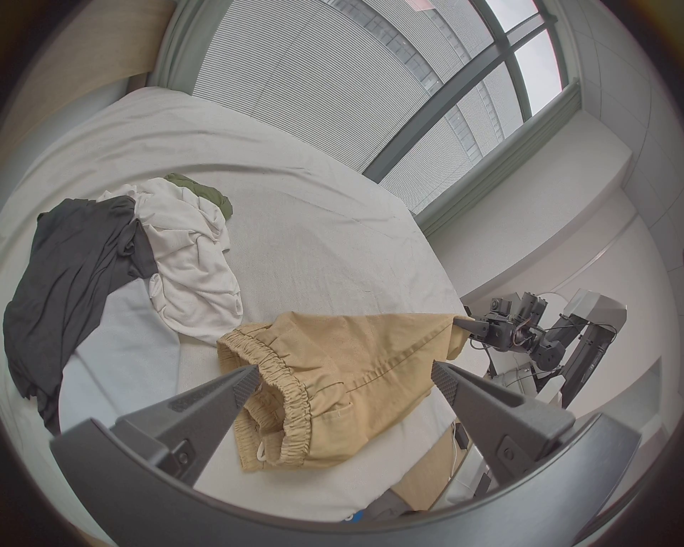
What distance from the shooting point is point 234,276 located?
0.923 feet

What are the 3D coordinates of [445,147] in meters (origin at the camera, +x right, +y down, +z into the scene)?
(0.839, -1.034, 1.208)

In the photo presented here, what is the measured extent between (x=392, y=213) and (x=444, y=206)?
93.3 centimetres

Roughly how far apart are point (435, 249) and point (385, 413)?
2.10 metres

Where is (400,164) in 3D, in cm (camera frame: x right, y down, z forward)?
(46.4, -87.2, 130.1)

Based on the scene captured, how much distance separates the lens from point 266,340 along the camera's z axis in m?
0.20

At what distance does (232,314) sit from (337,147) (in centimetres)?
133.4

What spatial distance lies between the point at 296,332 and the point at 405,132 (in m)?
1.52

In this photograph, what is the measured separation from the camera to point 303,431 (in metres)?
0.14

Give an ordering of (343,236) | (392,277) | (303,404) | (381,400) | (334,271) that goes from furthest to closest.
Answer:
(392,277)
(343,236)
(334,271)
(381,400)
(303,404)

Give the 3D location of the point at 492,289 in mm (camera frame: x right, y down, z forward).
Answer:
(1826, 192, 1865)

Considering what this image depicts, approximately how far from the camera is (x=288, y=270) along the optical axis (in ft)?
1.24

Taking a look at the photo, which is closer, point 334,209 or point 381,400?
point 381,400

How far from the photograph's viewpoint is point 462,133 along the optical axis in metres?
1.11

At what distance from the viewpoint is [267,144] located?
0.63m

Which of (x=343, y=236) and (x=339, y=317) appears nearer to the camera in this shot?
(x=339, y=317)

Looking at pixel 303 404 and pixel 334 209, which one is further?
pixel 334 209

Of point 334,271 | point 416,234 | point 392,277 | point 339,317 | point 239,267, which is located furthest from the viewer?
point 416,234

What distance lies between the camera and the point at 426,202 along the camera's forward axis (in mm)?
1708

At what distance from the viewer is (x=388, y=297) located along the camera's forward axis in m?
0.54

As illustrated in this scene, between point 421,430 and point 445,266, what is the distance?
1897mm

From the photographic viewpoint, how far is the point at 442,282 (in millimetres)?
985

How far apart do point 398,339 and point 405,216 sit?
3.771 ft
